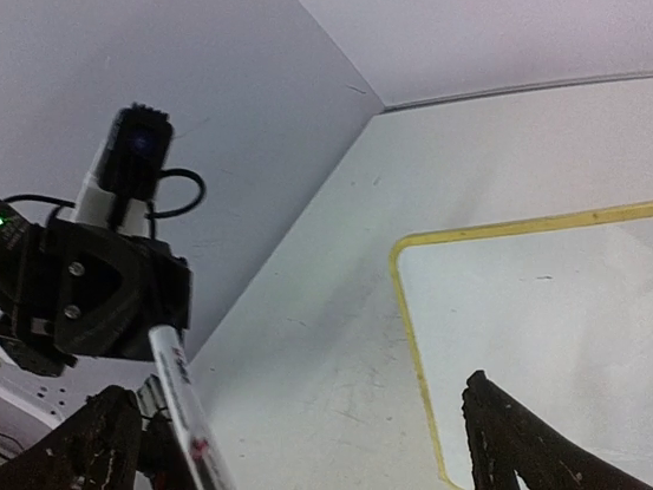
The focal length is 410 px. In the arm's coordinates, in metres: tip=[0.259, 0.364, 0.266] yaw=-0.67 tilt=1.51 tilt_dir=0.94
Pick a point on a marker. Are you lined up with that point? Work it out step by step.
Marker: at (180, 396)
Going straight down, the gripper lands: below the picture
Error right in the picture ≈ -0.042 m
Error up in the picture ≈ 0.015 m
Picture right, in the arm's axes = (cos(yaw), sin(yaw)) = (cos(-0.67), sin(-0.67)) = (0.784, -0.621)
Picture up, in the arm's axes = (-sin(yaw), cos(yaw)) = (0.621, 0.784)
Move = error right × picture right + error up × picture up = -0.042 × (0.784, -0.621) + 0.015 × (0.621, 0.784) = (-0.024, 0.038) m
Goal = tip + move = (0.259, 0.364) + (-0.024, 0.038) = (0.235, 0.402) m
Distance to move = √((-0.024)² + 0.038²) = 0.045 m
Lined up (within 0.02 m)? 0.045 ≥ 0.02, so no
